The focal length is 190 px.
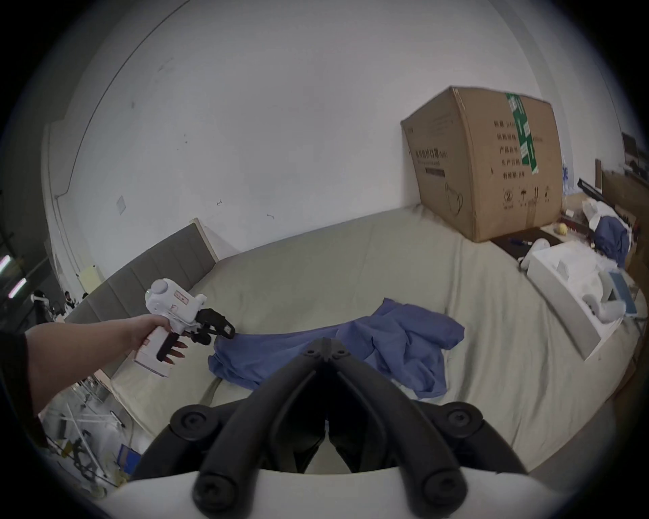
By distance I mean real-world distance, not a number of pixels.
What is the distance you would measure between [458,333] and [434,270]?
23.6 cm

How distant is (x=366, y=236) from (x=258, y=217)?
75.6 centimetres

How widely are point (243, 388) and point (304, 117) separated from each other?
4.000 feet

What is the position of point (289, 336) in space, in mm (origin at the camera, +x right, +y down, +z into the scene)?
(-79, 176, 415)

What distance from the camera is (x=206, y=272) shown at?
4.072ft

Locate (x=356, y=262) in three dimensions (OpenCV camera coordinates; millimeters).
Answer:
(109, 8, 647)

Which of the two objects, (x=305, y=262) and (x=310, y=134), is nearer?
(x=305, y=262)

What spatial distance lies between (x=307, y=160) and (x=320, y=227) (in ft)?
1.37

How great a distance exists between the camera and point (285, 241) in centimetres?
115.3

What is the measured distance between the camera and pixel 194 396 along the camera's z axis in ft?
1.03

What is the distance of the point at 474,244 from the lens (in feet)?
1.65

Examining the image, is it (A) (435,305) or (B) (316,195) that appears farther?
(B) (316,195)

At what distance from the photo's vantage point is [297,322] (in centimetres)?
47.2

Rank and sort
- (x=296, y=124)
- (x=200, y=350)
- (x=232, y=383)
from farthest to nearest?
(x=296, y=124), (x=200, y=350), (x=232, y=383)

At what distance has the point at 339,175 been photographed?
3.400 ft

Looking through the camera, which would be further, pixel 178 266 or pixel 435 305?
pixel 178 266

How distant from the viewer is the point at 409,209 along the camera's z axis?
0.97 meters

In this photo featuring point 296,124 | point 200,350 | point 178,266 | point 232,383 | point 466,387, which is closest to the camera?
point 466,387

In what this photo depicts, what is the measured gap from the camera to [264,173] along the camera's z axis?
1073 millimetres

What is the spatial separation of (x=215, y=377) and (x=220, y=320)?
151mm

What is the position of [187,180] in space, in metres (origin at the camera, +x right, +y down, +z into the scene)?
(-1.019, -0.595, 1.123)

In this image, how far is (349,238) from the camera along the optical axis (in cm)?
86.2

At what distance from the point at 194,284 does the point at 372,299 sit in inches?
46.61
